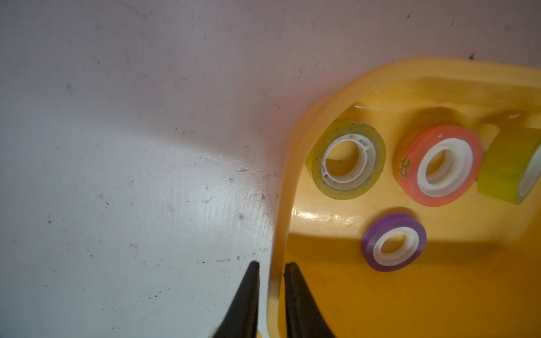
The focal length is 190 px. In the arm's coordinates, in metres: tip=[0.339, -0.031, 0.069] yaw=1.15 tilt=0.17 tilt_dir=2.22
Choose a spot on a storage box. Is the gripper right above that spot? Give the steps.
Storage box: pixel (275, 292)
Where the gripper would land: (270, 273)
Offset right in the picture ≈ 0.001 m
Offset up in the picture ≈ 0.002 m
Picture right, in the arm's axes = (cos(yaw), sin(yaw)) = (cos(1.15), sin(1.15)) = (0.408, 0.913)
Picture up, in the arm's axes = (-sin(yaw), cos(yaw)) = (-0.913, 0.408)
Move = offset right × picture right + offset up × picture up = 0.001 × (0.408, 0.913) + 0.002 × (-0.913, 0.408) = (-0.001, 0.002) m
Goal = tip + move = (0.339, -0.031) + (-0.001, 0.002) = (0.338, -0.029) m
Length of the move = √((-0.001)² + 0.002²) = 0.002 m
Lined up (within 0.02 m)? 0.002 < 0.02, so yes
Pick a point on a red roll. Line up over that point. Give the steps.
Red roll: pixel (410, 175)
Where the gripper would land: (270, 273)
Offset right in the picture ≈ 0.102 m
Offset up in the picture ≈ 0.031 m
Picture right, in the arm's axes = (cos(yaw), sin(yaw)) = (cos(1.15), sin(1.15)) = (0.408, 0.913)
Picture up, in the arm's axes = (-sin(yaw), cos(yaw)) = (-0.913, 0.408)
Move = offset right × picture right + offset up × picture up = 0.102 × (0.408, 0.913) + 0.031 × (-0.913, 0.408) = (0.013, 0.106) m
Goal = tip + move = (0.339, -0.031) + (0.013, 0.106) = (0.352, 0.075) m
Length of the move = √(0.013² + 0.106²) = 0.107 m
Already lined up (within 0.02 m)? 0.107 ≥ 0.02, so no
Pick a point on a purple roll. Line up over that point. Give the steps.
Purple roll: pixel (369, 242)
Where the gripper would land: (270, 273)
Offset right in the picture ≈ 0.090 m
Offset up in the picture ≈ -0.031 m (measured parallel to the ground, though from here the point appears above the landing spot)
Picture right, in the arm's axes = (cos(yaw), sin(yaw)) = (cos(1.15), sin(1.15)) = (0.408, 0.913)
Picture up, in the arm's axes = (-sin(yaw), cos(yaw)) = (-0.913, 0.408)
Move = offset right × picture right + offset up × picture up = 0.090 × (0.408, 0.913) + (-0.031) × (-0.913, 0.408) = (0.065, 0.070) m
Goal = tip + move = (0.339, -0.031) + (0.065, 0.070) = (0.404, 0.039) m
Length of the move = √(0.065² + 0.070²) = 0.096 m
Already lined up (within 0.02 m)? 0.096 ≥ 0.02, so no
